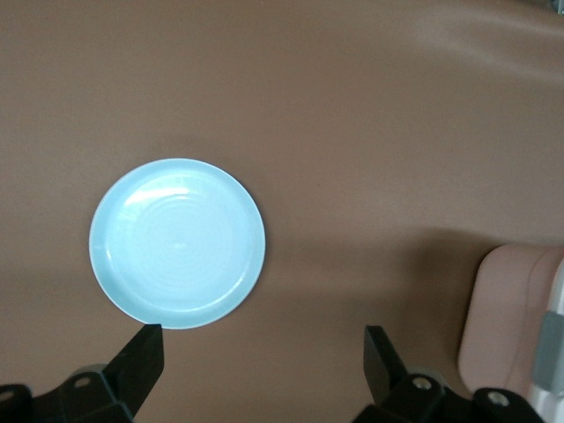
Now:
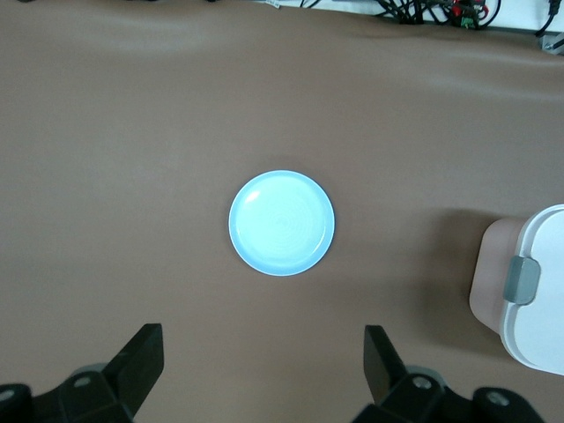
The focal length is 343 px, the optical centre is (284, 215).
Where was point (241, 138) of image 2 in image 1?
[121, 104]
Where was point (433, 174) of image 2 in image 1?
[412, 176]
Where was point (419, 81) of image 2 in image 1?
[395, 40]
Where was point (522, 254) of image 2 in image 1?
[561, 311]
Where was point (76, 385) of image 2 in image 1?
on the gripper
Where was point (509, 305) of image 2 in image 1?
[542, 394]
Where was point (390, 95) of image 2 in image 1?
[355, 57]
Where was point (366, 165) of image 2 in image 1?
[316, 157]
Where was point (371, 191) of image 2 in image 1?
[323, 197]
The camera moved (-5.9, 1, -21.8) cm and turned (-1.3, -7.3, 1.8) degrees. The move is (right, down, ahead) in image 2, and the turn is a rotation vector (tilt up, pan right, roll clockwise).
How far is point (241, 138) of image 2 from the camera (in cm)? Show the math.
In image 1: (121, 104)
Lens distortion: small
With the camera's turn undone = (121, 104) rotated by (1.3, 7.3, -1.8) degrees = (168, 105)
Parallax in x = 168 - 241 = -73 px
Pixels from centre = 168 - 284 = -116 px
Depth = (focal length * move right - pixels from centre * move ahead) / parallax = (343 * (-5.9) - (-116) * (-21.8)) / (-73) = (-2023.7 - 2528.8) / (-73) = -4552.5 / (-73) = 62.4 cm
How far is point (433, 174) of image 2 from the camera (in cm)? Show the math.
In image 1: (412, 176)
Lens distortion: small
With the camera's turn undone = (412, 176) rotated by (1.3, 7.3, -1.8) degrees = (464, 161)
Parallax in x = 464 - 433 = 31 px
Pixels from centre = 464 - 284 = 180 px
Depth = (focal length * move right - pixels from centre * move ahead) / parallax = (343 * (-5.9) - 180 * (-21.8)) / 31 = (-2023.7 - (-3924)) / 31 = 1900.3 / 31 = 61.3 cm
